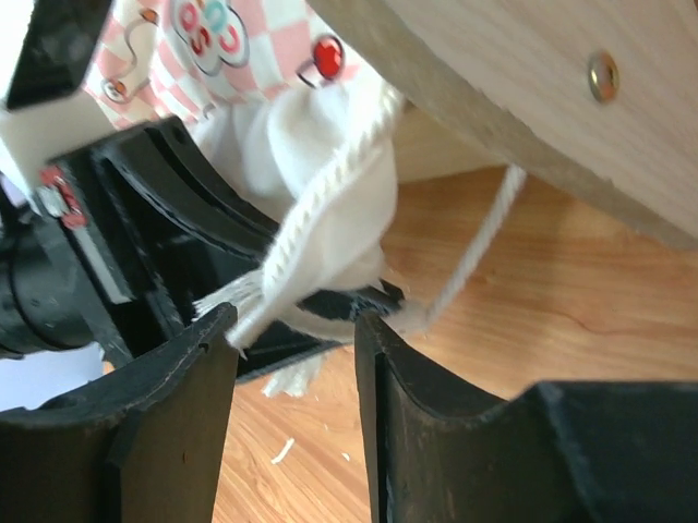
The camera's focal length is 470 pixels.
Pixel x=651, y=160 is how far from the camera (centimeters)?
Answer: 14 centimeters
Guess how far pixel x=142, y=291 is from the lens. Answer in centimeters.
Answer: 15 centimeters
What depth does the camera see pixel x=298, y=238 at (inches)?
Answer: 5 inches
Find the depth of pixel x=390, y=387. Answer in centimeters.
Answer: 8 centimeters
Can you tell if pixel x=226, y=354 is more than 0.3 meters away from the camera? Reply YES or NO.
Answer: NO
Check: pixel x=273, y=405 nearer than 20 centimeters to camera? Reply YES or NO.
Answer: NO
